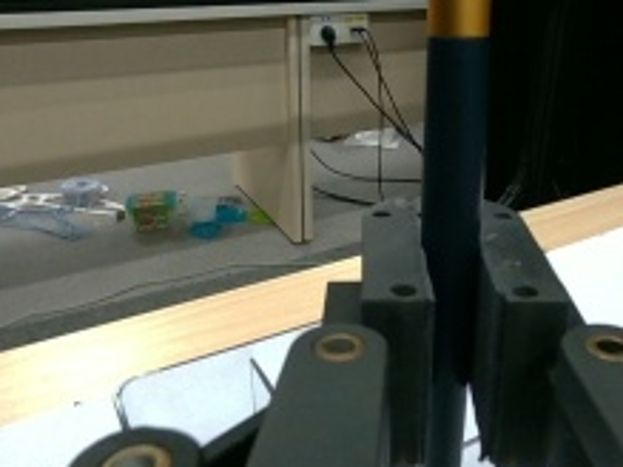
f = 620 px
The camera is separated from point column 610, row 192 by 2 ft.
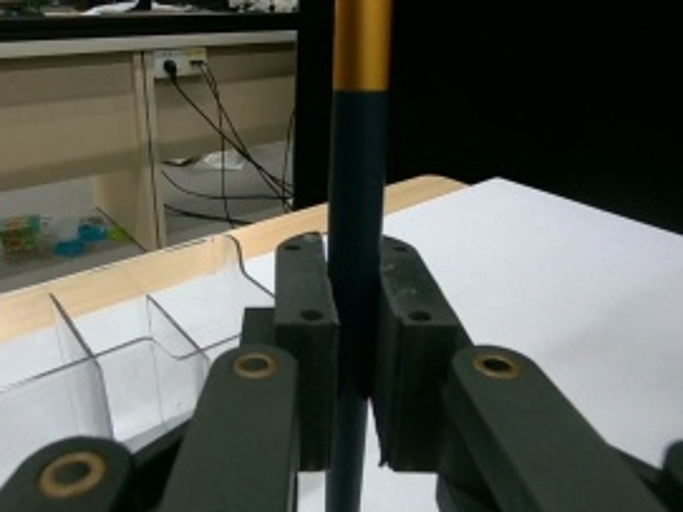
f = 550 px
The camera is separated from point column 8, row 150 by 5 ft.
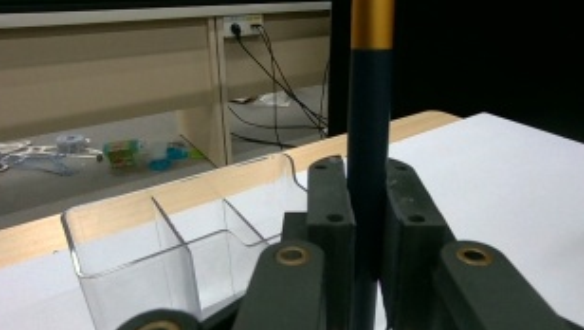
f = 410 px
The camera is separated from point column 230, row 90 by 6 ft.
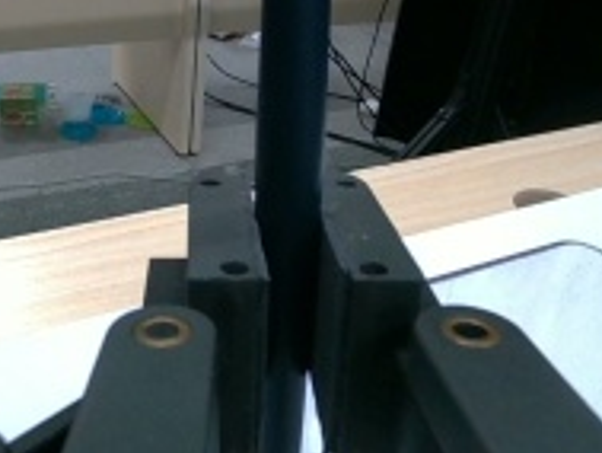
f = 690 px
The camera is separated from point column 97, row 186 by 6 ft.
